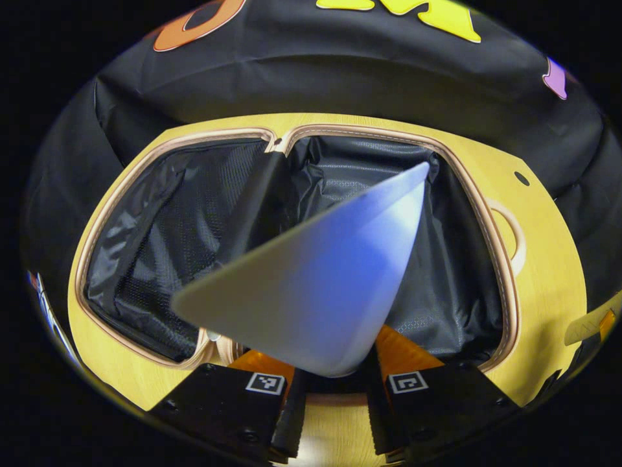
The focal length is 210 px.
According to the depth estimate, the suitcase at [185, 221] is 0.19 meters from the camera.
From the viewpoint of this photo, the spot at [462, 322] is 0.14 meters away.
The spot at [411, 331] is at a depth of 0.15 meters.
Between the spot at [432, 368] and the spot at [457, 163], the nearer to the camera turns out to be the spot at [432, 368].
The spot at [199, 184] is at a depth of 0.21 meters.
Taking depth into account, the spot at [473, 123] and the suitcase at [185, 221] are 0.61 meters apart.
